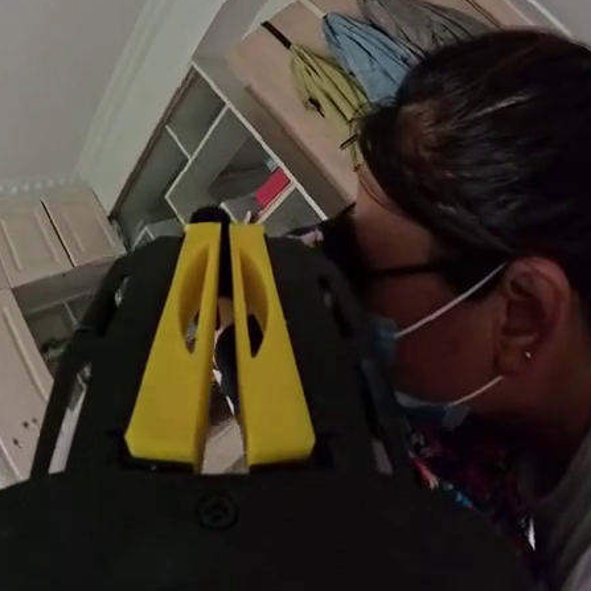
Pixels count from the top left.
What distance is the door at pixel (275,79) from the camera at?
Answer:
209.4 cm
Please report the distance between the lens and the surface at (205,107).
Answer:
287.8 cm
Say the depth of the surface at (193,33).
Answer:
227.2 cm
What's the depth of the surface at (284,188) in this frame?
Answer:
280.2 cm
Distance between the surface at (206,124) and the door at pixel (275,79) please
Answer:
116.4 cm
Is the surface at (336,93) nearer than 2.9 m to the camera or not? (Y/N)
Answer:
Y
